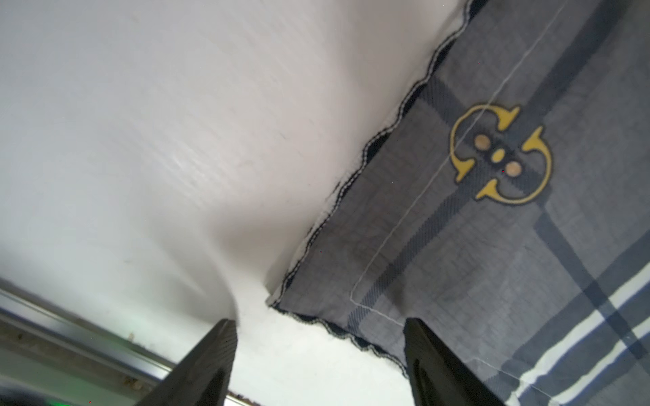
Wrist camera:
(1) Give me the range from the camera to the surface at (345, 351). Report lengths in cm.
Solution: Estimated at 11.4 centimetres.
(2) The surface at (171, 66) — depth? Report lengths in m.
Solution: Depth: 0.065 metres.
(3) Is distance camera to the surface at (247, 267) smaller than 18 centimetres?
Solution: yes
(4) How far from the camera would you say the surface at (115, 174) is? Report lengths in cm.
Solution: Close to 7.3 centimetres.
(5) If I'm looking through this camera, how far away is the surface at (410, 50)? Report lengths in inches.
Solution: Roughly 2.8 inches from the viewpoint.
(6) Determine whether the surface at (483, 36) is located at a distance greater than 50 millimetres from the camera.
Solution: yes
